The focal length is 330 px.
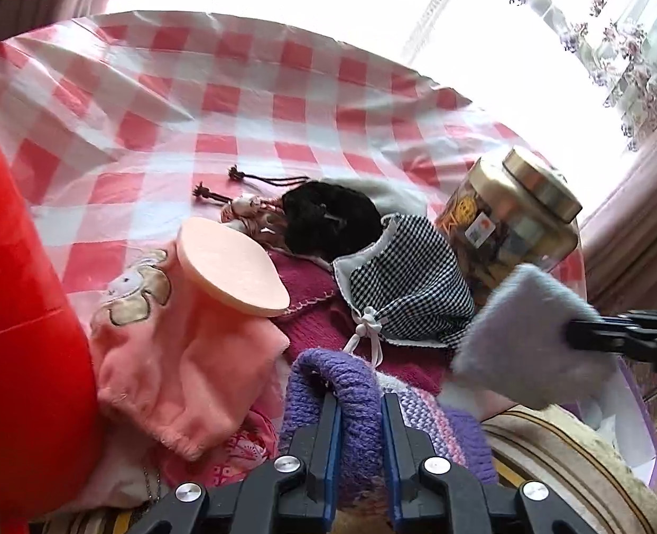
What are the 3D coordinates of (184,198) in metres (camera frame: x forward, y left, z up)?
(0.305, 0.147, 0.073)

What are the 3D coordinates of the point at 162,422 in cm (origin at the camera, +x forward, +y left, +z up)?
(13.2, 8.4, -7.2)

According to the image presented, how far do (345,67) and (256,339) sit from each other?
1.814 ft

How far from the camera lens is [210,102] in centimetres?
43.3

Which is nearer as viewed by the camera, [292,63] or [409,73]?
[292,63]

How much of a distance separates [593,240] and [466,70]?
2.740ft

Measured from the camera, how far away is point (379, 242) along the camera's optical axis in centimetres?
25.5

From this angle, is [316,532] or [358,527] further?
[358,527]

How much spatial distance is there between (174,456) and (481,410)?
0.247 metres

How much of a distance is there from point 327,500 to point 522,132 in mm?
1076

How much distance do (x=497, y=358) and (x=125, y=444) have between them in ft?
0.801

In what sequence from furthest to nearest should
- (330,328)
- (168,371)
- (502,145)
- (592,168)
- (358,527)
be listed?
(592,168) → (502,145) → (330,328) → (168,371) → (358,527)

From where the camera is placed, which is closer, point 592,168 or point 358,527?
point 358,527

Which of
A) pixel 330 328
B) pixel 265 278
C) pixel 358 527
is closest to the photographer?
pixel 358 527

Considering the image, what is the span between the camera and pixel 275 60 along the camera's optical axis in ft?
1.551

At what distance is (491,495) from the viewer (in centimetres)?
5.8

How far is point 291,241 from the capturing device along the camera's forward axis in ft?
0.855

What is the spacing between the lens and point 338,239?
0.892 ft

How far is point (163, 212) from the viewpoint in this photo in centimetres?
28.2

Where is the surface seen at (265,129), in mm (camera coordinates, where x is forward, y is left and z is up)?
(459, 98, 211)

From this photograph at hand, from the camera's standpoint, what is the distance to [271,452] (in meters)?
0.155

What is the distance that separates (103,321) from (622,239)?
5.158ft

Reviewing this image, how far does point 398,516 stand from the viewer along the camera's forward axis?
57 mm
